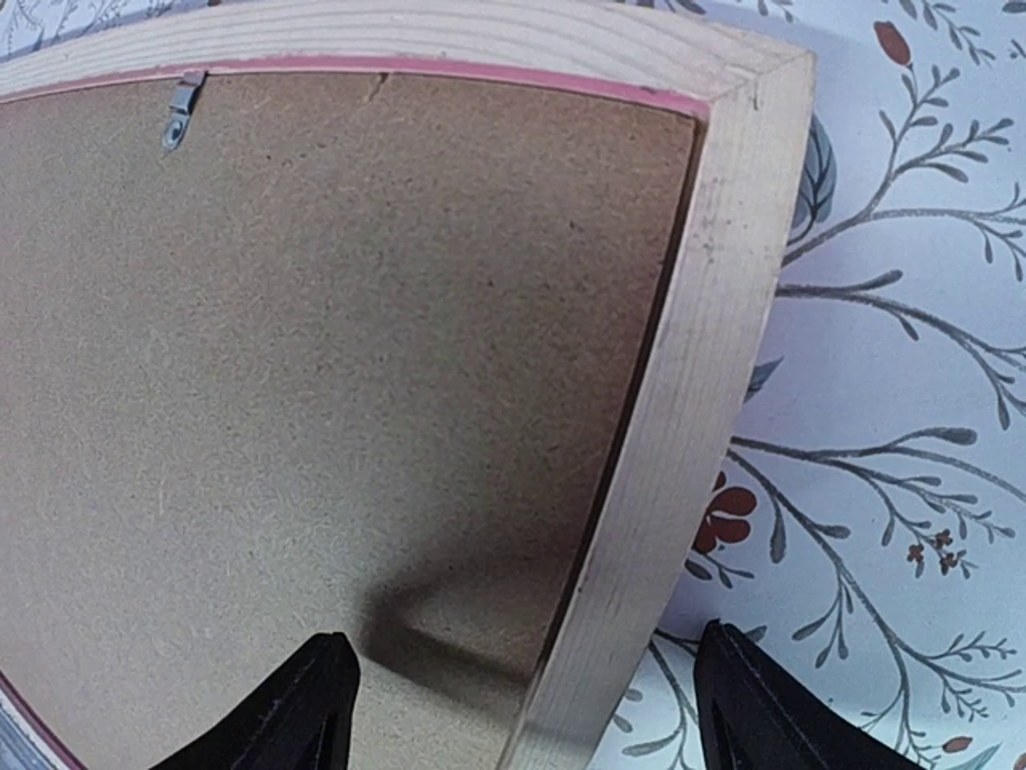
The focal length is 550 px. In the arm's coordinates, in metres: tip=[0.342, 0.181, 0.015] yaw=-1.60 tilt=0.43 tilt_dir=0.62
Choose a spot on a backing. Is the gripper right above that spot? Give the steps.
Backing: at (353, 353)
Spot straight below the gripper: (525, 658)
Gap right in the image: about -0.031 m
Gap up in the image: about 0.058 m
Image right, in the arm's axes = (cos(yaw), sin(yaw)) = (cos(-1.60), sin(-1.60)) = (-0.029, -1.000)
Image up, in the arm's axes = (-sin(yaw), cos(yaw)) = (1.000, -0.029)
Move = gap right * image right + gap up * image up = -0.031 * (-0.029, -1.000) + 0.058 * (1.000, -0.029) = (0.059, 0.029) m
Target = tip + move = (0.342, 0.181) + (0.059, 0.029) = (0.401, 0.210) m
Distance to move = sqrt(0.059^2 + 0.029^2) = 0.066 m
Lined up (within 0.02 m)? 0.066 >= 0.02, so no
